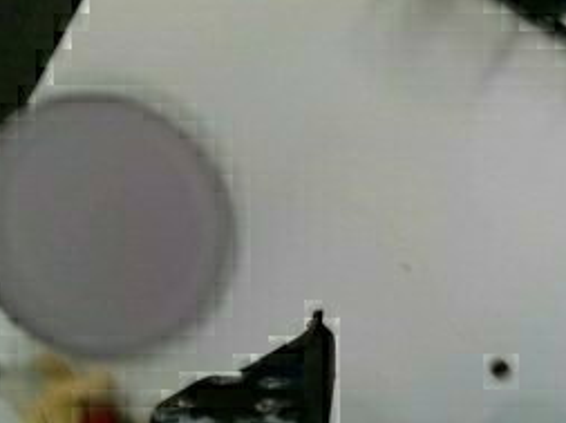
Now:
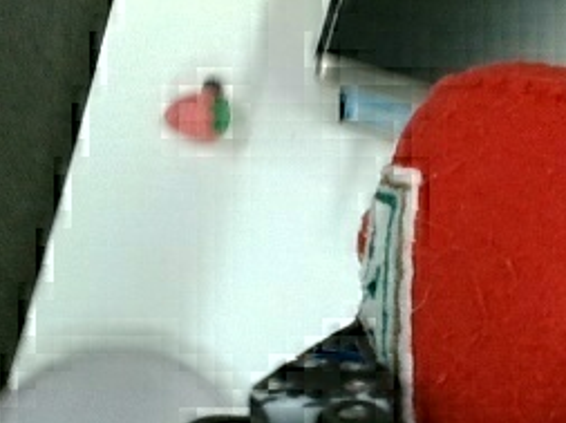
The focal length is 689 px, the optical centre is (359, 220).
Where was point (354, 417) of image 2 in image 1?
on the gripper
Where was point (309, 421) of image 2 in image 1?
on the gripper
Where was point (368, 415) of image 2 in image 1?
on the gripper
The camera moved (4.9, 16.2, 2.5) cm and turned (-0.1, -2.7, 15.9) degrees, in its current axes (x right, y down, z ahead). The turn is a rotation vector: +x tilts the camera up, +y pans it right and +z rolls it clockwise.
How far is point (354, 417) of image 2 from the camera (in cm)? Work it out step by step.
Same point in image 1: it moves with the camera, so can't triangulate
Estimated depth ≈ 10.7 cm
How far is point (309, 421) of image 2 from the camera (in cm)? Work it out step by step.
Same point in image 1: it moves with the camera, so can't triangulate
Estimated depth ≈ 10.8 cm
